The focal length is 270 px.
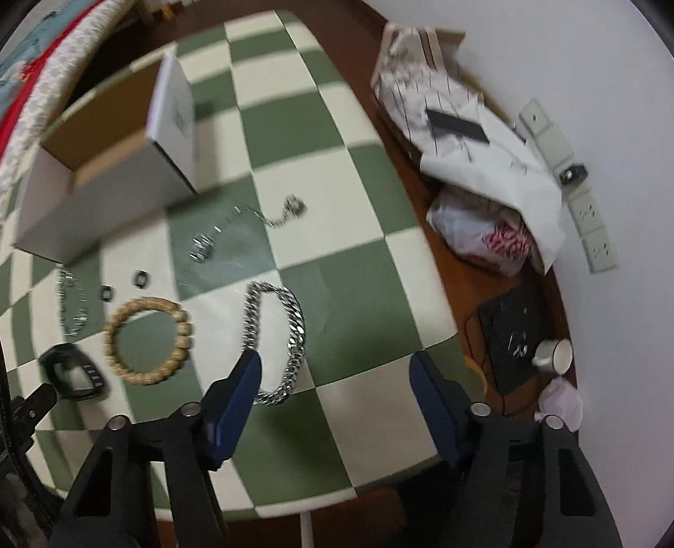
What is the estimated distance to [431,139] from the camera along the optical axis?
529 millimetres

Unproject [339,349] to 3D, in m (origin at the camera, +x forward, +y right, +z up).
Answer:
(0.171, 0.002, -0.048)

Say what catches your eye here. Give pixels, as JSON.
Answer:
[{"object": "silver chain", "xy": [274, 338]}]

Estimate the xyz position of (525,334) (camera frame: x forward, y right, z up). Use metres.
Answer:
(0.609, 0.522, -0.162)

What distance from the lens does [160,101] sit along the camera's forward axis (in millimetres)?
126

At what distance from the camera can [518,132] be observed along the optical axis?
0.534 metres

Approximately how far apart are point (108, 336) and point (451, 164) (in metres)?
0.580

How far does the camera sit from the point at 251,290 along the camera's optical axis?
17.6 centimetres

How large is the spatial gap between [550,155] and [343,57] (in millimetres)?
831

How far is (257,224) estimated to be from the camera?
0.185 m

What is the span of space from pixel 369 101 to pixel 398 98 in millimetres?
305

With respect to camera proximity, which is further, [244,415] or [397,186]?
[397,186]

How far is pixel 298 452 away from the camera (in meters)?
0.154

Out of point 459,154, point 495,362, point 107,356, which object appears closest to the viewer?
point 107,356

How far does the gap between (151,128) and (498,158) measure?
60.9 centimetres

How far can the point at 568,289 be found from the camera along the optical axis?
21.51 inches

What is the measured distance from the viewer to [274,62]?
0.739 ft

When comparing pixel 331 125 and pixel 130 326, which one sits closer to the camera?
pixel 130 326
